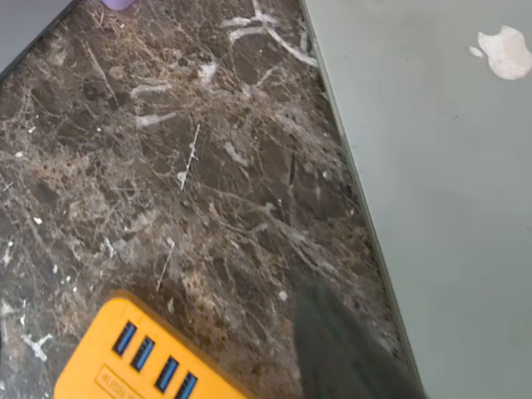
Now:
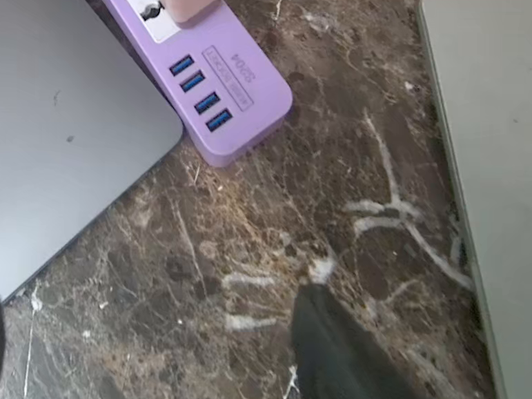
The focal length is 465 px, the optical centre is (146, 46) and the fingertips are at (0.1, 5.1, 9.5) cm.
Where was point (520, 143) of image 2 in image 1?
out of view
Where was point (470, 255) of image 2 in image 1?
[312, 38]
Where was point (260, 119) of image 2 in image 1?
out of view
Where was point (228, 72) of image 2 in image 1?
out of view
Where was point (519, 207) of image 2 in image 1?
out of view
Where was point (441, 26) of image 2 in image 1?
out of view
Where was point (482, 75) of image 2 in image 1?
out of view
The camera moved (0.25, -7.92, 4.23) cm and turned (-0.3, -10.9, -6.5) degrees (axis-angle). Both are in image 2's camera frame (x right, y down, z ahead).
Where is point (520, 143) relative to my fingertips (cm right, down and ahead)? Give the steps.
In image 1: out of view, so can't triangulate
Depth: about 21.8 cm
Right of the camera: about 17.6 cm
Down from the camera: about 4.3 cm
Offset = (right, down, depth) - fingertips = (17.6, 4.3, 21.8) - (0.1, 5.1, 9.5) = (17.5, -0.8, 12.3) cm
If I closed now, would that point be between the fingertips? no
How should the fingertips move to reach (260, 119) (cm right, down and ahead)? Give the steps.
In image 1: out of view, so can't triangulate
Depth: about 21.7 cm
Right of the camera: about 5.3 cm
Down from the camera: about 3.2 cm
Offset = (right, down, depth) - fingertips = (5.3, 3.2, 21.7) - (0.1, 5.1, 9.5) = (5.2, -1.9, 12.2) cm
If I closed now, would that point be between the fingertips? no
